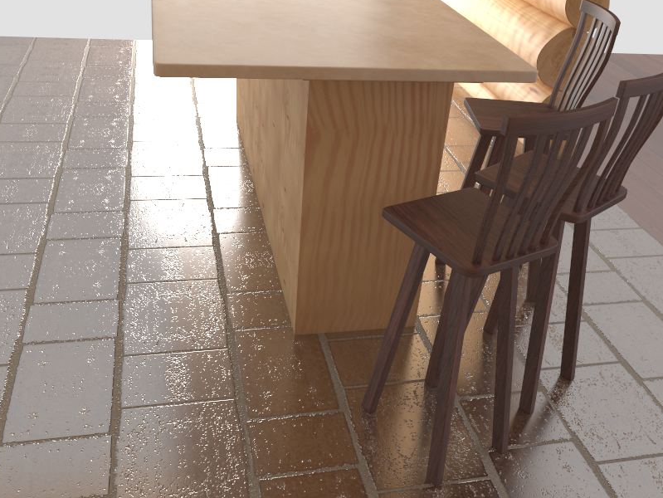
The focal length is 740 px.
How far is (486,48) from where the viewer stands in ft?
8.27

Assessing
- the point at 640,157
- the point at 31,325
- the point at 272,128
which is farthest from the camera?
the point at 640,157

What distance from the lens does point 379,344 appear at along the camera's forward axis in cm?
310

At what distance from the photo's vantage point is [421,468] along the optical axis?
252cm

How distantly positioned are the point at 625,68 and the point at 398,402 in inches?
222

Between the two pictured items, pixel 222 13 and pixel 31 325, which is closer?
pixel 222 13

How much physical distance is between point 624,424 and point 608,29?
5.10ft

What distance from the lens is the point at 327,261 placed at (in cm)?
296

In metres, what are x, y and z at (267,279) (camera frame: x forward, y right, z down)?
(3.47, -0.30, 0.14)

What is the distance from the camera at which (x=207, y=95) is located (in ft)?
18.2

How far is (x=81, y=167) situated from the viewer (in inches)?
171

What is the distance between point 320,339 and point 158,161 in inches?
76.5

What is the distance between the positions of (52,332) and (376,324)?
4.36 ft

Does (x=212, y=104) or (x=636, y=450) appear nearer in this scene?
(x=636, y=450)

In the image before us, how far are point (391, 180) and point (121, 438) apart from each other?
1347 mm

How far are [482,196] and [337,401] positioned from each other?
958 mm

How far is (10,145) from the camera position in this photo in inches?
179

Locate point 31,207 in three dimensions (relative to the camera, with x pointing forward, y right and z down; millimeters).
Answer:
(3894, -1556, -212)

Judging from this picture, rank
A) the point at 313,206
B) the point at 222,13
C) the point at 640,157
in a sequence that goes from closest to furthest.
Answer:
the point at 222,13
the point at 313,206
the point at 640,157

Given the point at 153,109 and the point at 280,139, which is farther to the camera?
the point at 153,109

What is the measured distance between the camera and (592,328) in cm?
331

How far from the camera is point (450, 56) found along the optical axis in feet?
7.86

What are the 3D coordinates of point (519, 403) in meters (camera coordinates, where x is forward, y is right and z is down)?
(2.84, 0.73, 0.60)
